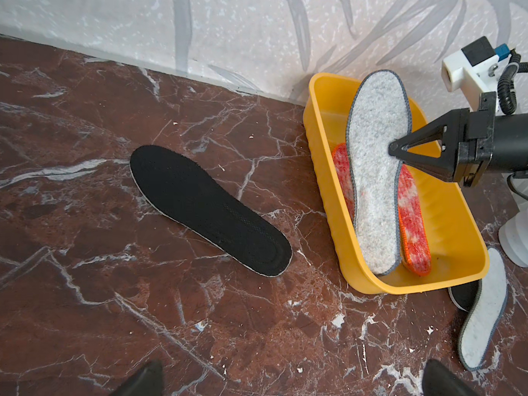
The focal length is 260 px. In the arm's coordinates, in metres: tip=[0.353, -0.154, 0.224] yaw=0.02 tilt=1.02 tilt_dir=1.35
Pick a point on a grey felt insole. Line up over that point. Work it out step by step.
Grey felt insole: pixel (374, 179)
Going straight down, the gripper lands at: (220, 378)
Error right in the picture ≈ 0.152 m
Error up in the picture ≈ 0.212 m
Picture right, in the arm's axes = (cos(yaw), sin(yaw)) = (cos(0.02), sin(0.02)) = (1.000, 0.020)
Picture up, in the arm's axes = (-sin(yaw), cos(yaw)) = (-0.020, 1.000)
Move = error right * picture right + error up * picture up = 0.152 * (1.000, 0.020) + 0.212 * (-0.020, 1.000) = (0.148, 0.215) m
New position = tip + move = (0.353, -0.154) + (0.148, 0.215) = (0.501, 0.061) m
Length of the move = sqrt(0.148^2 + 0.215^2) = 0.261 m
Lined up to begin with (within 0.02 m)? 0.261 >= 0.02, so no
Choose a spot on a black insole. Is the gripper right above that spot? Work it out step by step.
Black insole: pixel (462, 296)
Going straight down, the gripper lands at: (220, 378)
Error right in the picture ≈ 0.378 m
Error up in the picture ≈ 0.113 m
Picture right, in the arm's axes = (cos(yaw), sin(yaw)) = (cos(0.02), sin(0.02)) = (1.000, 0.020)
Picture up, in the arm's axes = (-sin(yaw), cos(yaw)) = (-0.020, 1.000)
Move = error right * picture right + error up * picture up = 0.378 * (1.000, 0.020) + 0.113 * (-0.020, 1.000) = (0.376, 0.121) m
New position = tip + move = (0.353, -0.154) + (0.376, 0.121) = (0.729, -0.033) m
Length of the move = sqrt(0.376^2 + 0.121^2) = 0.395 m
Lined up (within 0.02 m)? 0.395 >= 0.02, so no
